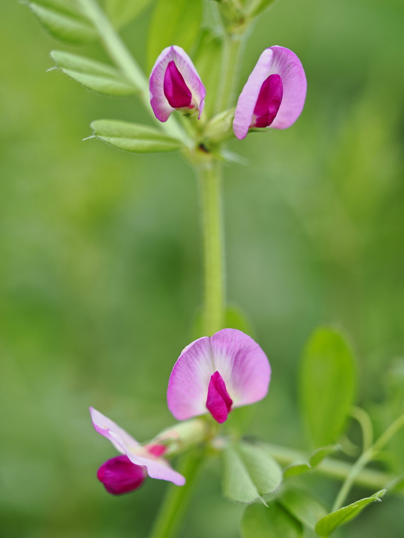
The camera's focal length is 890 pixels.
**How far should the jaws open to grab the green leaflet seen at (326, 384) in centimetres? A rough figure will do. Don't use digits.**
One centimetre.

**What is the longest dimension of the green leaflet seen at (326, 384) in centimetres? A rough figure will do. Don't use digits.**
Two centimetres.

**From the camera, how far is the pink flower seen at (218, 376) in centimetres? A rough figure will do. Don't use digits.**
Thirteen centimetres.

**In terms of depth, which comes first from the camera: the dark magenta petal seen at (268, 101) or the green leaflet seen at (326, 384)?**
The dark magenta petal.

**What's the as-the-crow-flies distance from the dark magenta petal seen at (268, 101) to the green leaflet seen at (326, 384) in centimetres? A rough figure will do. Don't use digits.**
Six centimetres.

